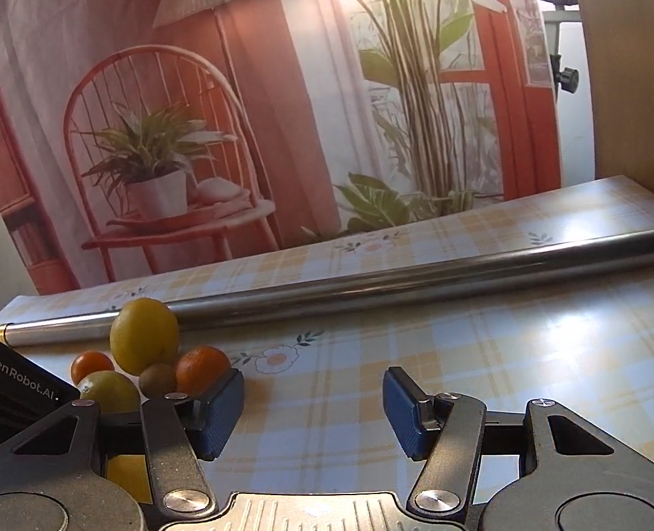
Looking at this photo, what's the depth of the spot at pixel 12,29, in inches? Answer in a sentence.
From the lens, the spot at pixel 12,29 is about 24.0 in away.
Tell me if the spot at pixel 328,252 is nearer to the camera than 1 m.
Yes.
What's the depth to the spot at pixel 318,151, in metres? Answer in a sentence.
In camera coordinates, the spot at pixel 318,151 has a depth of 0.684 m.
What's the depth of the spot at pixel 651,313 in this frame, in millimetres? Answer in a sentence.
From the lens, the spot at pixel 651,313 is about 220 mm away.
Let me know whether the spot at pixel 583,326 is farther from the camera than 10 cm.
Yes.
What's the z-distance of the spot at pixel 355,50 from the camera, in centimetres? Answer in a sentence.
The depth of the spot at pixel 355,50 is 58.9 cm.
